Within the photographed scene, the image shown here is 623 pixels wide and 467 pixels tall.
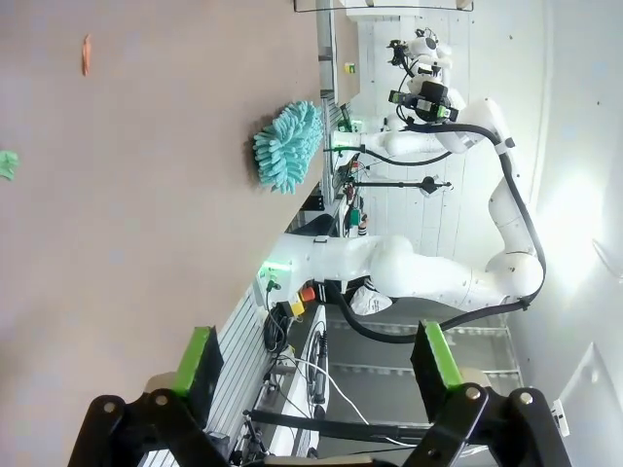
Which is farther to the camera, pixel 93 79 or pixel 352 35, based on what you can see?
pixel 352 35

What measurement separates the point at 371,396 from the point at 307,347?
70.27 inches

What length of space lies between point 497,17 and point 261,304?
9.130ft

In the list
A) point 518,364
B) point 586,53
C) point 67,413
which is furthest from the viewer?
point 518,364

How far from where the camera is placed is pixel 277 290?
89.0cm

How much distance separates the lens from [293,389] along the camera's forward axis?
0.94 m

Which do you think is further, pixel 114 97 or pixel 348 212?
pixel 348 212

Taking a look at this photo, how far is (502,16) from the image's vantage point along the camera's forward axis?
210.1cm

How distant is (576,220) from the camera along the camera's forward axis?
6.932 feet

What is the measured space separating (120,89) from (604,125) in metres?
2.65

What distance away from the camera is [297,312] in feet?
3.49

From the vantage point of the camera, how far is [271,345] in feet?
3.27

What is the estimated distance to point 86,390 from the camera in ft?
0.67

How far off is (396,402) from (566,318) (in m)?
1.51

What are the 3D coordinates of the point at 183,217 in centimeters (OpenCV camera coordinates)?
(-12.7, -2.1, 33.4)

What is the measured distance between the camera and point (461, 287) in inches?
31.79

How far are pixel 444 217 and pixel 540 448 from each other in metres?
3.29

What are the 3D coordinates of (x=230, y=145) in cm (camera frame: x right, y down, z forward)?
(-10.0, -11.6, 41.9)

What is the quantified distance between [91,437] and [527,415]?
12.1cm

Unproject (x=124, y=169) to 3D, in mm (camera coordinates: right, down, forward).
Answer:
(-146, -54, 245)

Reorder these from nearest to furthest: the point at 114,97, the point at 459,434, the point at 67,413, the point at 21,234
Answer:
the point at 459,434, the point at 21,234, the point at 67,413, the point at 114,97

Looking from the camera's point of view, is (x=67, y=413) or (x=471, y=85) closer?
(x=67, y=413)

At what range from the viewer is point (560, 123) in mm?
2218
